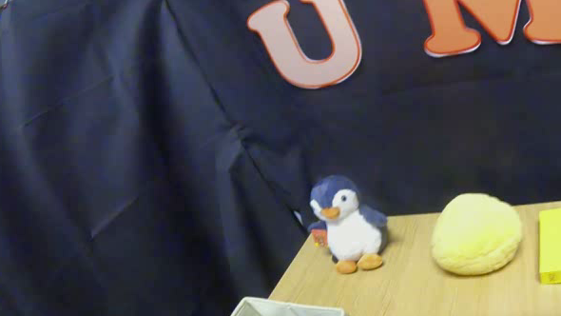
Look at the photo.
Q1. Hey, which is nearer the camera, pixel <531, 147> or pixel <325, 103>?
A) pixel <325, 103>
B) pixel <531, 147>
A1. B

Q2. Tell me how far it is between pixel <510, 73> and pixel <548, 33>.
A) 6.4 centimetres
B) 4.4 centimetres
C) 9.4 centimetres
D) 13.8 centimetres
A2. D

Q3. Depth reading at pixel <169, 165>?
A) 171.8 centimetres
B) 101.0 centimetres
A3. B

